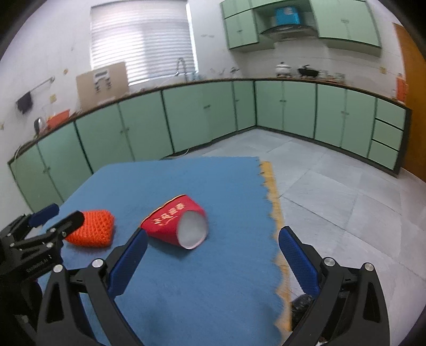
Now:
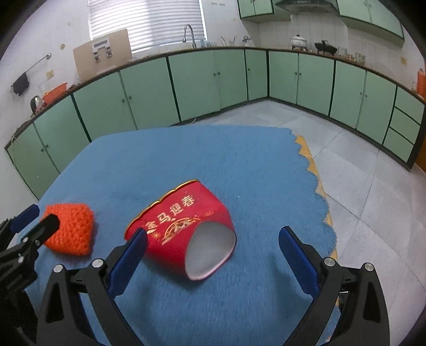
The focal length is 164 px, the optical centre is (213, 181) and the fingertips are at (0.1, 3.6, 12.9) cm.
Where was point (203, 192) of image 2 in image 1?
[190, 201]
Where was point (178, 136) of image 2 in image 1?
[171, 168]
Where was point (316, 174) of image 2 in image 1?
[270, 188]
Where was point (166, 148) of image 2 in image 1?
[162, 177]
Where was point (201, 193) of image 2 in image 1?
[189, 202]
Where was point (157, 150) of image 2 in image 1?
[155, 178]
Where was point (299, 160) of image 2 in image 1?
[258, 179]
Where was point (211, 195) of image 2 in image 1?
[196, 203]
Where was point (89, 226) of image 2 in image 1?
[111, 224]
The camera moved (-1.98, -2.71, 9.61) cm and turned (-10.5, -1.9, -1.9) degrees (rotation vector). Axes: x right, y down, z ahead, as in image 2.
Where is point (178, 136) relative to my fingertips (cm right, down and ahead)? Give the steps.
In image 1: (171, 168)
Lens distortion: small
Corrected for the turn = (171, 168) rotated by (10.5, 1.9, 1.9) degrees = (176, 136)
Disparity in x = 176 − 178 = -2 px, too small to triangulate
Depth ≈ 30.4 cm
Right of the camera ≈ -6.8 cm
Down from the camera ≈ -8.7 cm
From the fingertips = (right, down, depth) − fingertips = (-6.8, -8.7, 30.4) − (0.1, 3.6, 12.9) = (-6.9, -12.3, 17.5) cm
Between the fingers? no
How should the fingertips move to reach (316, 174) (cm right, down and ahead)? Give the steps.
In image 1: (270, 188)
Lens distortion: too large to triangulate
Depth ≈ 17.5 cm
Right of the camera ≈ 12.8 cm
Down from the camera ≈ -0.8 cm
From the fingertips = (right, down, depth) − fingertips = (12.8, -0.8, 17.5) − (0.1, 3.6, 12.9) = (12.7, -4.4, 4.6) cm
Between the fingers? no
